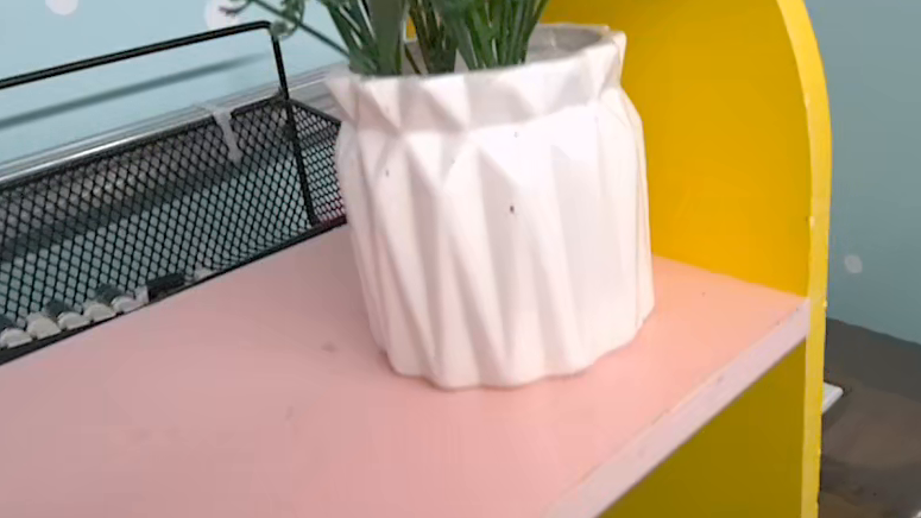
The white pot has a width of 0.080m.
